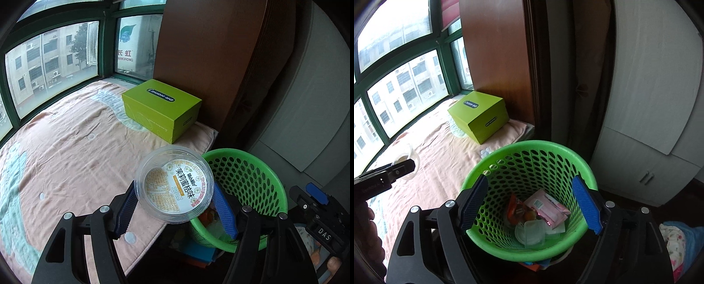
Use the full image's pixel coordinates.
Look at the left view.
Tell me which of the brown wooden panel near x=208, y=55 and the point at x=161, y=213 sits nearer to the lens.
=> the point at x=161, y=213
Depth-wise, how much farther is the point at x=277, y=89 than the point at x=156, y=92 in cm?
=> 9.1 centimetres
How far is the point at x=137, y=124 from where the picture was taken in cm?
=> 41.1 centimetres
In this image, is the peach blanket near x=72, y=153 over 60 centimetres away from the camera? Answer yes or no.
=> no
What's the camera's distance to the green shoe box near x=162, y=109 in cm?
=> 32.8 centimetres
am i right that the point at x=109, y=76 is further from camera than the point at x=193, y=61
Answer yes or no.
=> yes
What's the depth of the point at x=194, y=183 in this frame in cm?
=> 11.7 centimetres
